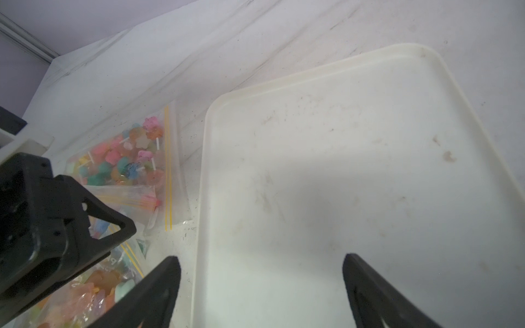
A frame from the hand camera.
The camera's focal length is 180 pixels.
What's the remaining forward stroke to the white tray near [312, 170]?
A. 10.8 centimetres
B. 21.4 centimetres
C. 5.4 centimetres
D. 2.7 centimetres
A
Estimate how far the white tray near [312, 170] sits to the left or right of the gripper tips.
A. left by 5.6 centimetres
B. right by 5.6 centimetres
B
